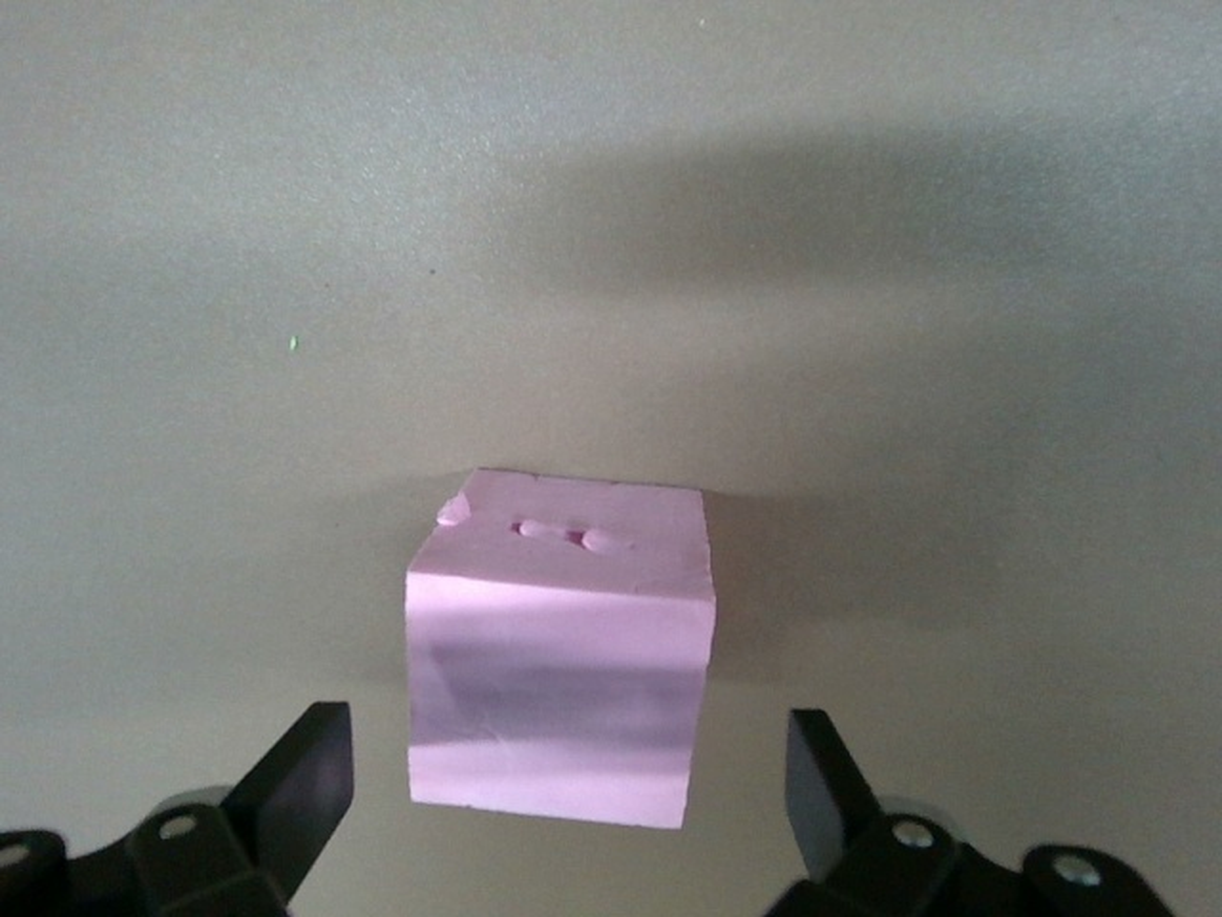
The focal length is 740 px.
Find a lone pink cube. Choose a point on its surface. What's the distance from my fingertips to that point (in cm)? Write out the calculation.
Where the fingertips would meet: pixel (570, 746), depth ≈ 16.4 cm
Lone pink cube: pixel (558, 650), depth ≈ 15.2 cm
Forward = object depth - fingertip depth = 15.2 - 16.4 = -1.2 cm
Right of the fingertips ≈ -0.2 cm
Down from the fingertips ≈ -2.5 cm
Total distance = sqrt(forward^2 + right^2 + down^2) = sqrt((-1.2)^2 + (-0.2)^2 + (-2.5)^2) = 2.8 cm
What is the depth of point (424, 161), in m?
0.177
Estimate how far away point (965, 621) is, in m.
0.210
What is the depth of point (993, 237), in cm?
17.6
